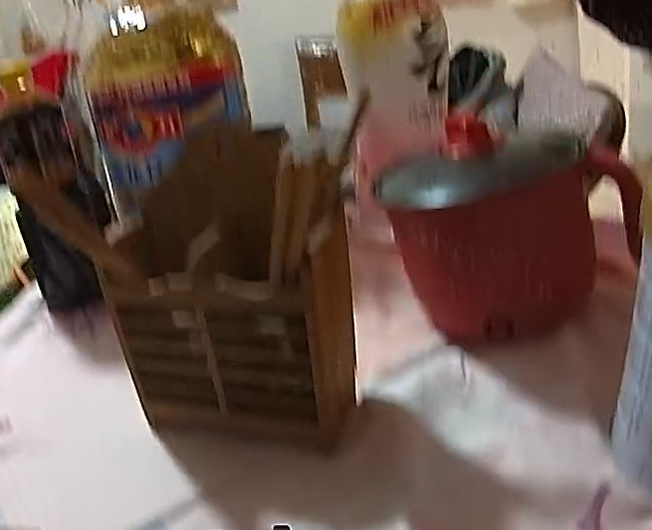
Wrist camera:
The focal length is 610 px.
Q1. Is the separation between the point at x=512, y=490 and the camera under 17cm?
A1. no

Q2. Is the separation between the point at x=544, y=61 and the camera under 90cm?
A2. no

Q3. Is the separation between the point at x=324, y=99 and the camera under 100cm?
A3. no

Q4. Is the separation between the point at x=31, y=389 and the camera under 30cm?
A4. no

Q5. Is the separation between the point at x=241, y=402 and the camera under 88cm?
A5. yes

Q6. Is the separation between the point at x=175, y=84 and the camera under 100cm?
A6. yes

